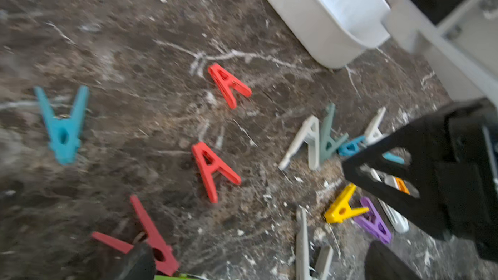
[request] Looking at the gripper, is the grey clothespin located at [304, 278] off to its left or its right? Use a full sentence.
[reply] Relative to the gripper, the grey clothespin located at [304, 278] is on the right.
[request] Quick one: depth of the grey clothespin located at [304, 278]? Use a full sentence.
[reply] The grey clothespin located at [304, 278] has a depth from the camera of 19.5 centimeters.
[request] how about the grey clothespin located at [304, 278], up or down from the gripper axis in the gripper cam? Use a full sentence.
[reply] Pointing the TCP at the grey clothespin located at [304, 278] means moving it in the image down.
